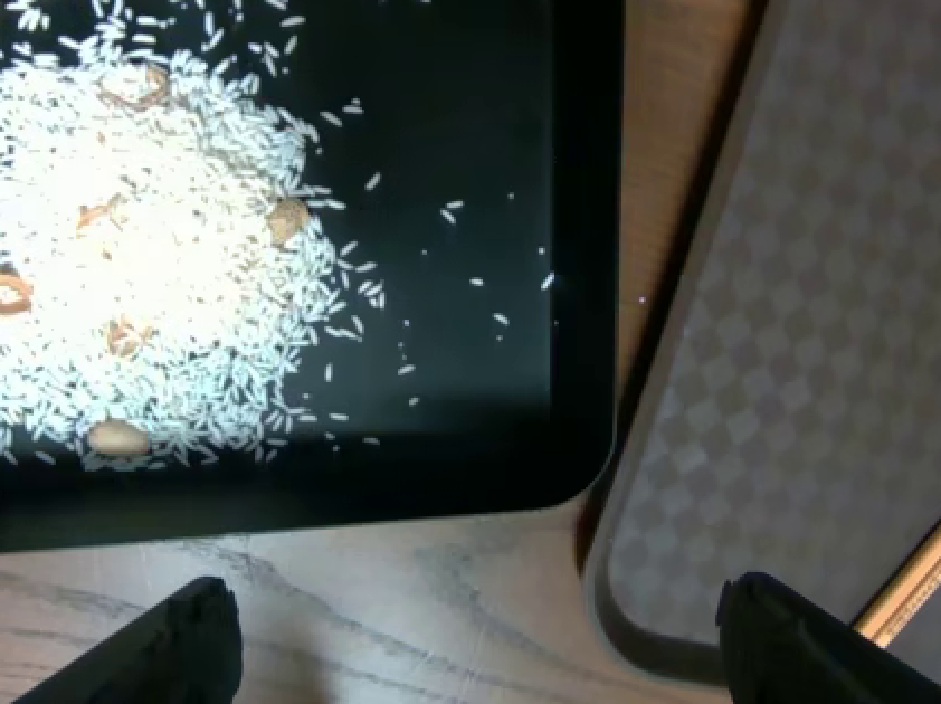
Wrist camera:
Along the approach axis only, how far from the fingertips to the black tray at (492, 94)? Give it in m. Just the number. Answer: 0.190
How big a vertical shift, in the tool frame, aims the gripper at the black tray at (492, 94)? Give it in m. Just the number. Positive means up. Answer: 0.044
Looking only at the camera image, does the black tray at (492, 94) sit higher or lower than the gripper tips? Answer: higher
